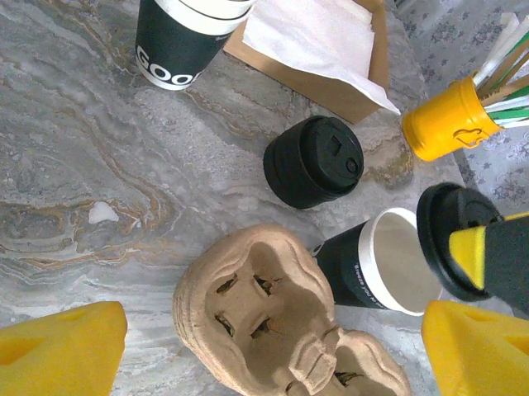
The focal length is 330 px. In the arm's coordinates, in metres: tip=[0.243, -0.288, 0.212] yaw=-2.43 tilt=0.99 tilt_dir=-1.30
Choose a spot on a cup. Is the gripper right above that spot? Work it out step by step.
Cup: pixel (374, 264)
Spot straight below the gripper: (135, 330)
Gap right in the image: about 0.138 m
Gap up in the image: about 0.047 m
Image right, in the arm's axes = (cos(yaw), sin(yaw)) = (cos(-2.43), sin(-2.43)) = (-0.757, -0.653)
Image up, in the arm's axes = (-sin(yaw), cos(yaw)) = (0.653, -0.757)
Move = gap right * image right + gap up * image up = 0.138 * (-0.757, -0.653) + 0.047 * (0.653, -0.757) = (-0.074, -0.126) m
Target = tip + move = (0.243, -0.288) + (-0.074, -0.126) = (0.169, -0.414) m
Length of the move = sqrt((-0.074)^2 + (-0.126)^2) = 0.146 m
Lined up (within 0.02 m)? 0.146 >= 0.02, so no
